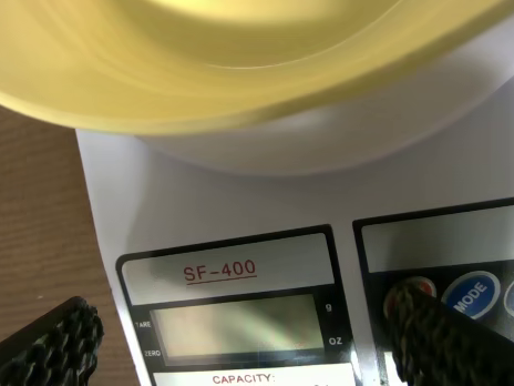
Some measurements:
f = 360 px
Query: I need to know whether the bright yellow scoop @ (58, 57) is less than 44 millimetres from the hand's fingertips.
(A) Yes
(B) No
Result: (B)
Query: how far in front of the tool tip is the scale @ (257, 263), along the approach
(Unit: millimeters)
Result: 13 millimetres.
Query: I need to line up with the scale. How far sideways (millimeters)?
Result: Right: 5 millimetres.
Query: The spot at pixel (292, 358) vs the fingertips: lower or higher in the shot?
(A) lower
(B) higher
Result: (A)
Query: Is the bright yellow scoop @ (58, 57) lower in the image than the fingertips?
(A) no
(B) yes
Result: (A)
